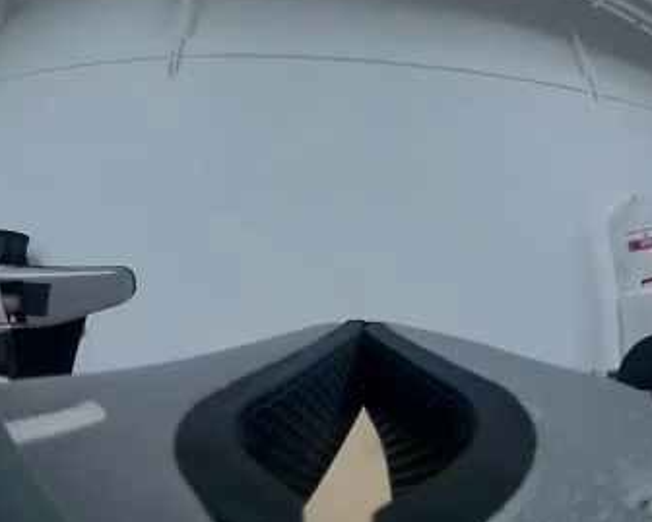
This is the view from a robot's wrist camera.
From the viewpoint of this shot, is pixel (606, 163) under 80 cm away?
No.
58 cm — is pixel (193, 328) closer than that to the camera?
No.
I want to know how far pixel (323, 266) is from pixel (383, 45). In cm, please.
108 cm.
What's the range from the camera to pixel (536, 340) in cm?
109 cm.
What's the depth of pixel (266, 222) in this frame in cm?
110 cm.
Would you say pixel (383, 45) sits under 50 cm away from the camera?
No.
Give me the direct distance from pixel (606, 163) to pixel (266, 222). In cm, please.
179 cm.
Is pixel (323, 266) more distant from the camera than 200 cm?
No.
